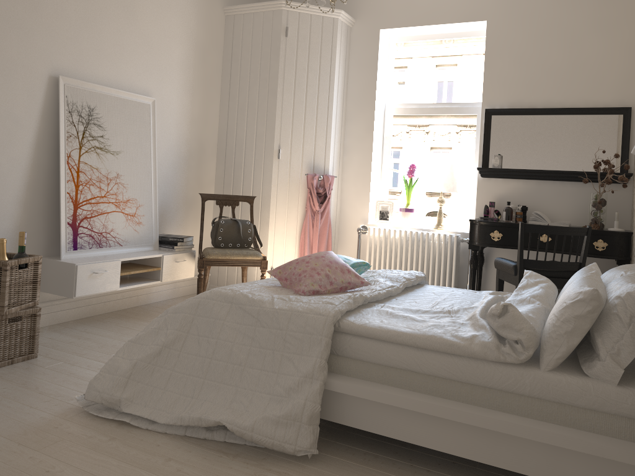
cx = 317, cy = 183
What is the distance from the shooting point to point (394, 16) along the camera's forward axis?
16.2ft

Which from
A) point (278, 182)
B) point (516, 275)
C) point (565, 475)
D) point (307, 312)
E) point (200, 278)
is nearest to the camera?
point (565, 475)

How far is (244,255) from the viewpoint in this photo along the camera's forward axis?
4115mm

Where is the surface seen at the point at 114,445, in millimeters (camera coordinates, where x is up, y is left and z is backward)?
(-967, 746, -2010)

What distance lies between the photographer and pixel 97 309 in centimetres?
386

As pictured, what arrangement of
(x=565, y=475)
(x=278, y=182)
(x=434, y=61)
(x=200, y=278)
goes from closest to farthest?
1. (x=565, y=475)
2. (x=200, y=278)
3. (x=278, y=182)
4. (x=434, y=61)

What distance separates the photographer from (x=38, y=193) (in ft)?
11.2

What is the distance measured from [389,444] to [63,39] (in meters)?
3.06

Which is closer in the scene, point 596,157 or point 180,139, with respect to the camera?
point 596,157

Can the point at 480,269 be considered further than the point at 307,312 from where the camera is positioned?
Yes

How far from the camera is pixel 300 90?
479cm

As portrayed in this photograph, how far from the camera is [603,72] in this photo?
417 cm

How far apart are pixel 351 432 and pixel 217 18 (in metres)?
3.80

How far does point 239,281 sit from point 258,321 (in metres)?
2.64

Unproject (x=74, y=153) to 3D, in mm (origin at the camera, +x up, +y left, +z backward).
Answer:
(192, 1578, -3547)

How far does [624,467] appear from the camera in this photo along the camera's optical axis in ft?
5.40

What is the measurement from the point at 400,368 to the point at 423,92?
349cm

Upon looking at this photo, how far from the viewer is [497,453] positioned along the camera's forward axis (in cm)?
181

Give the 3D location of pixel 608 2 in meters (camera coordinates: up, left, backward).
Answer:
(1.38, -2.22, -4.17)

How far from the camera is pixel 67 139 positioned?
351 centimetres

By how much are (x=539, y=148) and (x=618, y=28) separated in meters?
1.05

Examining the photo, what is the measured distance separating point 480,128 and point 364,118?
1059 mm

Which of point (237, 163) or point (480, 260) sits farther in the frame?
point (237, 163)
